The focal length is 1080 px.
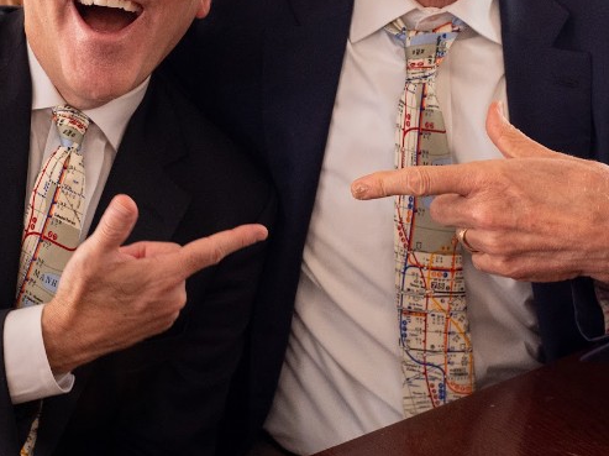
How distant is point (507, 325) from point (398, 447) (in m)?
0.46

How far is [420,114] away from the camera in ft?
4.68

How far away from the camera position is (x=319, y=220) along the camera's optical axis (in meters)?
1.49

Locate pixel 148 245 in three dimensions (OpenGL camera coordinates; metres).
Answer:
(-0.16, -0.02, -1.11)

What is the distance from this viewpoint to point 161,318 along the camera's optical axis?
3.80 ft

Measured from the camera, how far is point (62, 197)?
1307mm

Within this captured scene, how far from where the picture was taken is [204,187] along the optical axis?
1.37 m

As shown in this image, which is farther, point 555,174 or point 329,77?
point 329,77

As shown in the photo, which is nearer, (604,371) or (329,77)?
(604,371)

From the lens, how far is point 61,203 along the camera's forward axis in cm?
131

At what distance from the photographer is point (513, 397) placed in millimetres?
1180

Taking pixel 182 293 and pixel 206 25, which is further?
pixel 206 25

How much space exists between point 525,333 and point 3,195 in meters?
0.71

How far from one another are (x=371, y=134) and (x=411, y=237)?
161 mm

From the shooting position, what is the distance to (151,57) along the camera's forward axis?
1292 mm

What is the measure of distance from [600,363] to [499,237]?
9.9 inches

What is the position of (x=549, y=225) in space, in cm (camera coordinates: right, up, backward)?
(24, 0, -112)

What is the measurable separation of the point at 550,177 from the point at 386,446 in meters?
0.32

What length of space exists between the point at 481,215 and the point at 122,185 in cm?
46

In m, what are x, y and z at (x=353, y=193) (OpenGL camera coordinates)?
(0.05, 0.03, -1.04)

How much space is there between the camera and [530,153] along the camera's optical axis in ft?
3.83
